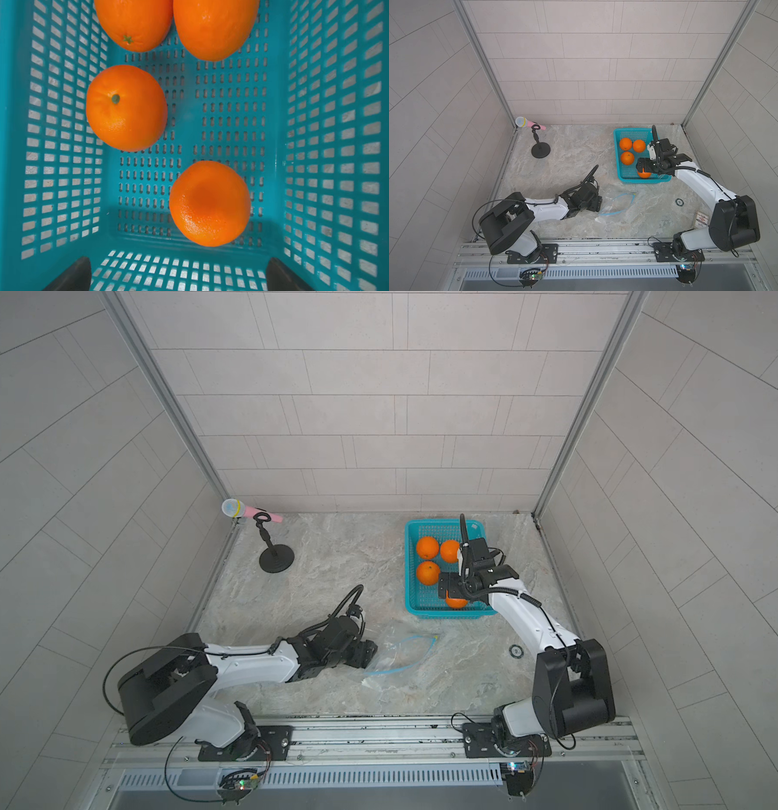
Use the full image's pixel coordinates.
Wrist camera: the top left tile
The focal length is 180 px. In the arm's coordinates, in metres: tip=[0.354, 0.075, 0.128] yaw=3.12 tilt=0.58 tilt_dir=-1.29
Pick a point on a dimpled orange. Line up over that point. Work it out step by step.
Dimpled orange: at (210, 202)
Spot straight below the gripper: (191, 233)
Offset right in the picture: about 0.016 m
Offset up in the picture: about 0.024 m
Picture right, in the arm's axes = (cos(yaw), sin(yaw)) = (cos(3.12), sin(3.12)) = (-1.000, 0.022)
Picture up, in the arm's axes = (-sin(yaw), cos(yaw)) = (-0.022, -1.000)
Move = offset right * picture right + offset up * picture up = 0.016 * (-1.000, 0.022) + 0.024 * (-0.022, -1.000) = (-0.017, -0.024) m
Target = tip + move = (0.354, 0.075) + (-0.017, -0.024) = (0.337, 0.051) m
Length of the move = sqrt((-0.017)^2 + (-0.024)^2) = 0.029 m
Lined up to begin with (within 0.02 m)? 0.029 >= 0.02, so no
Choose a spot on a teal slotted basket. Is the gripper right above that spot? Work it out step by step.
Teal slotted basket: at (8, 160)
Spot straight below the gripper: (191, 233)
Offset right in the picture: about -0.128 m
Offset up in the picture: about 0.053 m
Picture right, in the arm's axes = (cos(yaw), sin(yaw)) = (cos(3.12), sin(3.12)) = (-1.000, 0.022)
Picture up, in the arm's axes = (-sin(yaw), cos(yaw)) = (-0.022, -1.000)
Move = offset right * picture right + offset up * picture up = -0.128 * (-1.000, 0.022) + 0.053 * (-0.022, -1.000) = (0.127, -0.056) m
Target = tip + move = (0.354, 0.075) + (0.127, -0.056) = (0.481, 0.019) m
Length of the move = sqrt(0.127^2 + (-0.056)^2) = 0.139 m
Lined up (within 0.02 m)? 0.139 >= 0.02, so no
